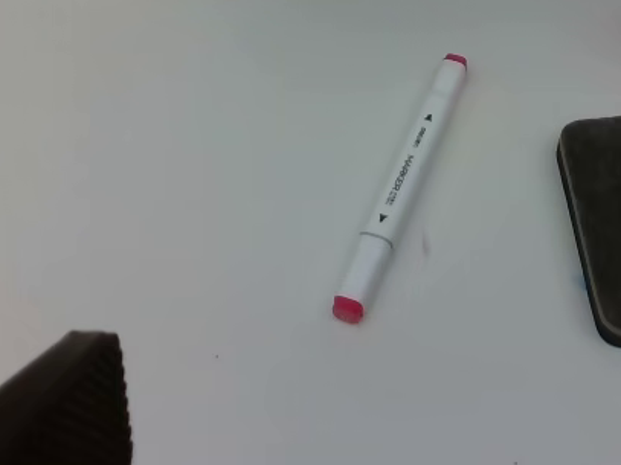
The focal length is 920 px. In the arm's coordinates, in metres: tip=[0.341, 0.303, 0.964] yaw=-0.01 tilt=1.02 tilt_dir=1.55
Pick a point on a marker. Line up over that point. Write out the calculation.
Marker: at (405, 185)
Going straight down, the gripper lands: below the image
Offset right in the image ≈ 0.010 m
Offset up in the image ≈ 0.191 m
Image right, in the arm's axes = (cos(yaw), sin(yaw)) = (cos(-0.01), sin(-0.01)) = (1.000, -0.010)
Image up, in the arm's axes = (-sin(yaw), cos(yaw)) = (0.010, 1.000)
Move = offset right × image right + offset up × image up = 0.010 × (1.000, -0.010) + 0.191 × (0.010, 1.000) = (0.012, 0.191) m
Target = tip + move = (0.341, 0.303) + (0.012, 0.191) = (0.353, 0.494) m
Length of the move = √(0.012² + 0.191²) = 0.191 m
Already lined up (within 0.02 m)? 0.191 ≥ 0.02, so no
